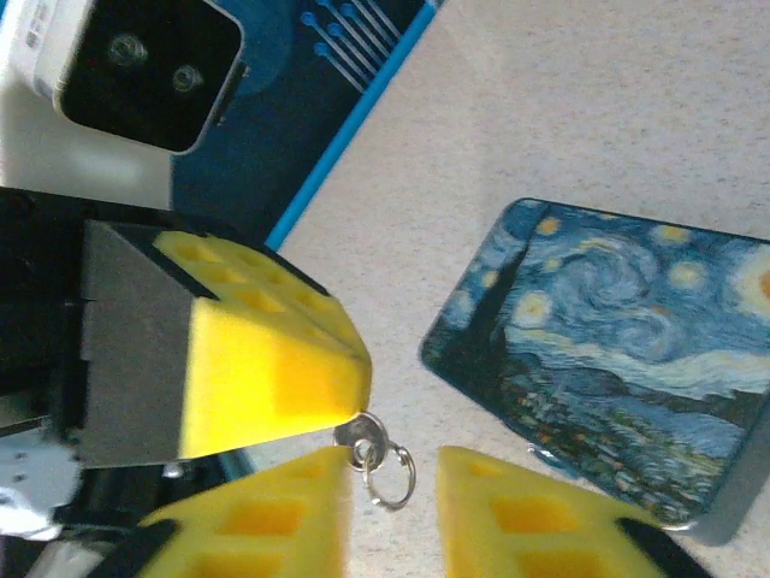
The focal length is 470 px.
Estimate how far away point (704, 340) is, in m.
0.199
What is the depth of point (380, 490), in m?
0.369
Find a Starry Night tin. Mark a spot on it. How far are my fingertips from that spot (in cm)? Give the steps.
Where the fingertips would meet: pixel (393, 469), depth ≈ 9.3 cm
Starry Night tin: pixel (610, 334), depth ≈ 22.7 cm
Forward = object depth - fingertip depth = 22.7 - 9.3 = 13.4 cm
Right of the fingertips ≈ 10.7 cm
Down from the fingertips ≈ -1.5 cm
Total distance = √(forward² + right² + down²) = √(13.4² + 10.7² + (-1.5)²) = 17.2 cm
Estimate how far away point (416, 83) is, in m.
0.650
